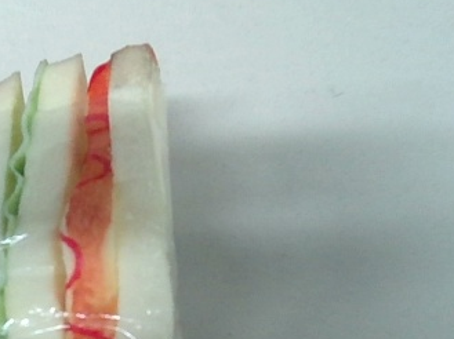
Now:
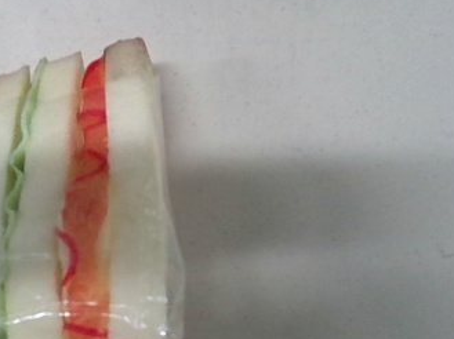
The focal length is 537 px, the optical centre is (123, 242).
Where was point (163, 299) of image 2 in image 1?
moved
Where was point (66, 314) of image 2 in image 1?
moved
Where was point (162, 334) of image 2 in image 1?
moved
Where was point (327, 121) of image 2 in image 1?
out of view
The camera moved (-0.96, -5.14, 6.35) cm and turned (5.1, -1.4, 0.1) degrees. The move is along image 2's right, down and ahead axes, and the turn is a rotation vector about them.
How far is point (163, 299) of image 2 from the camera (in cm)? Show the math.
In image 1: it moved, so can't triangulate
Depth by eye ≈ 11.0 cm
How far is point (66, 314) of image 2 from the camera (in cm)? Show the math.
In image 1: it moved, so can't triangulate
Depth by eye ≈ 10.9 cm
